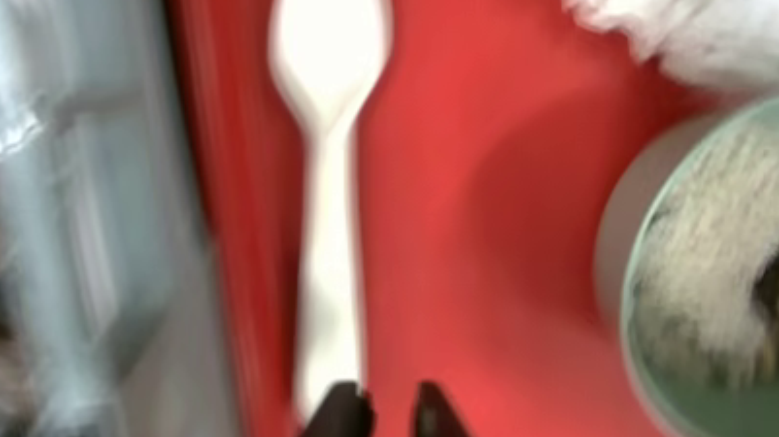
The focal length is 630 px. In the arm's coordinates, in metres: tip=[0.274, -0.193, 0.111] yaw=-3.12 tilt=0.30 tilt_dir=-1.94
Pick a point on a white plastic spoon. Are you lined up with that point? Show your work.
White plastic spoon: at (333, 4)
Spot straight below the gripper: (349, 235)
Offset right in the picture ≈ -0.005 m
Offset up in the picture ≈ 0.071 m
Picture right, in the arm's axes = (cos(yaw), sin(yaw)) = (cos(-3.12), sin(-3.12)) = (-1.000, -0.022)
Picture up, in the arm's axes = (-sin(yaw), cos(yaw)) = (0.022, -1.000)
Move = offset right * picture right + offset up * picture up = -0.005 * (-1.000, -0.022) + 0.071 * (0.022, -1.000) = (0.007, -0.071) m
New position = tip + move = (0.274, -0.193) + (0.007, -0.071) = (0.281, -0.264) m
Length of the move = sqrt(0.007^2 + (-0.071)^2) = 0.071 m
Lined up (within 0.02 m)? 0.071 >= 0.02, so no
